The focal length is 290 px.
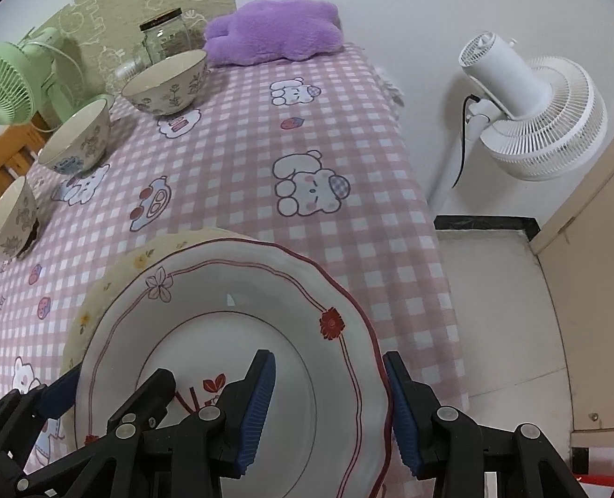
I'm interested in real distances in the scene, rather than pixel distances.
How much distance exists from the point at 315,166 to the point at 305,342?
0.588ft

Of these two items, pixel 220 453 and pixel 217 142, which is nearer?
pixel 220 453

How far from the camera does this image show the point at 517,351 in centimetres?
78.6

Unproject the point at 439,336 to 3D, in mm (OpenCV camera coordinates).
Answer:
(88, 56, 170)

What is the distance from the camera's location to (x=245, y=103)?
330 millimetres

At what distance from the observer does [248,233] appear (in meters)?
0.224

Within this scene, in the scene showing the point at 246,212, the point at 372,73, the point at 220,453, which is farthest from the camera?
the point at 372,73

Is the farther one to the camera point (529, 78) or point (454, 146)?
point (454, 146)

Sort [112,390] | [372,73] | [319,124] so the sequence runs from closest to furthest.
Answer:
[112,390], [319,124], [372,73]

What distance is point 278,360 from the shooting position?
126 mm

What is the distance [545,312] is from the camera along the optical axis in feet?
2.742

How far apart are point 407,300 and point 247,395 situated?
13.6 centimetres

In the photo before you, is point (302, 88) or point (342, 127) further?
point (302, 88)

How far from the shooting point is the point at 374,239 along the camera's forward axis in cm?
21.2

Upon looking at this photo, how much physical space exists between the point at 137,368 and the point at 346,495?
126 millimetres

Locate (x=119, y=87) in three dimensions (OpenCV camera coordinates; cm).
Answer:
(-41.6, -37.3, 46.4)

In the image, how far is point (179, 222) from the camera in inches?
9.42

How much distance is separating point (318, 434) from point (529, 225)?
4.332 feet

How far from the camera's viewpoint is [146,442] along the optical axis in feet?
0.198

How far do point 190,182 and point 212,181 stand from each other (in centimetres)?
2.5

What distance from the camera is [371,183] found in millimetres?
241

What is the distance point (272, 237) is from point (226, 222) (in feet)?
0.144

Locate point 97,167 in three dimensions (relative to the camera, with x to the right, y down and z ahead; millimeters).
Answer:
(-294, -125, 317)
